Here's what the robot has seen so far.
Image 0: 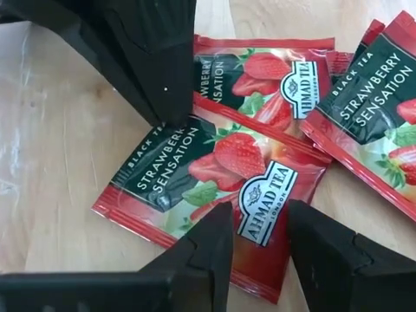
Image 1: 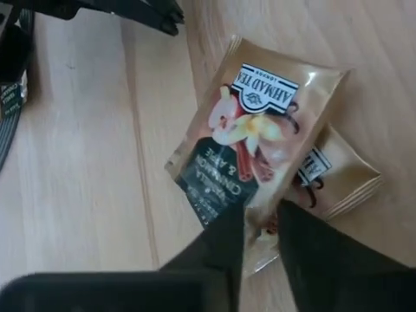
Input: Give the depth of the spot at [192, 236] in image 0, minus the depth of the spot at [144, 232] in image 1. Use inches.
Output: -3.5 inches
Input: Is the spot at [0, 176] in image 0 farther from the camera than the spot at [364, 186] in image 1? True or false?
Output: true
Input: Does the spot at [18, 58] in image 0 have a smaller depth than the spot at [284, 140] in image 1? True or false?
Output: false
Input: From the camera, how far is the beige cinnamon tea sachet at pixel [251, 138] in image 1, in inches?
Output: 4.5 inches
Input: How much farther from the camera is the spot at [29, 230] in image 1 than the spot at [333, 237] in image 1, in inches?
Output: 6.7 inches
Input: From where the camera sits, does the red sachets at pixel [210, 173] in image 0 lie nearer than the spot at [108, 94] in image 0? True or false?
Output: true
